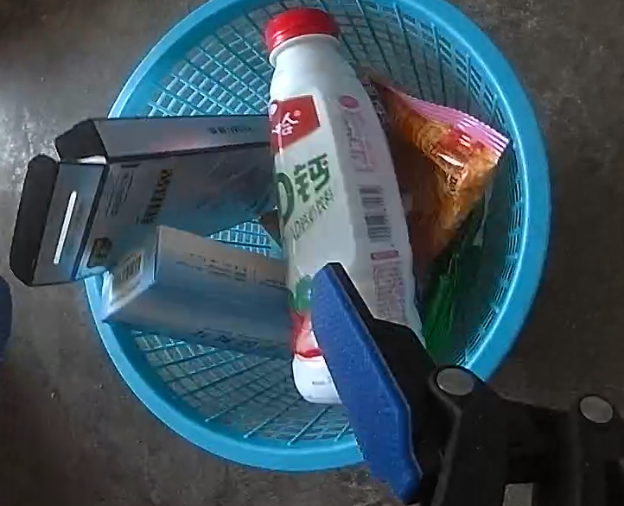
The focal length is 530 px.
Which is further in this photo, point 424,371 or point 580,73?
point 580,73

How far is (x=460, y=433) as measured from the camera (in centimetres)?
7.8

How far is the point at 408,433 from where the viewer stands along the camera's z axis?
3.21 inches

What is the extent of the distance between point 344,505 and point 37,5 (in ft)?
2.562

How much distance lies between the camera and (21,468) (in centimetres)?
60.7

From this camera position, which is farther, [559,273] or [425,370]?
[559,273]

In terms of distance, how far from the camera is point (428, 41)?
244 millimetres

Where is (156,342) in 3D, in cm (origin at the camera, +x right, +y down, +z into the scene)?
(-9.0, 5.5, 30.6)

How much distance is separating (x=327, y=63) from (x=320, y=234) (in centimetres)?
7.8

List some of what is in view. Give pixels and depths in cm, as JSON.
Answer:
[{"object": "white bottle", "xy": [334, 197], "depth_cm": 21.5}]

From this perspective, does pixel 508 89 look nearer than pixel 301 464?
Yes

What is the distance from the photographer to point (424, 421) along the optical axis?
0.084 m

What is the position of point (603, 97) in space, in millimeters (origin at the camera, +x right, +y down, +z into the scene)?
(249, -108, 379)

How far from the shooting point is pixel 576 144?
388 millimetres

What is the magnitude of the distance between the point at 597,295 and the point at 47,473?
24.99 inches

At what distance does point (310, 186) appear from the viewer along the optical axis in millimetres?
222

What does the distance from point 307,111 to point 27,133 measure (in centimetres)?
57.8

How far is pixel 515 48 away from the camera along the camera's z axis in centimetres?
40.9
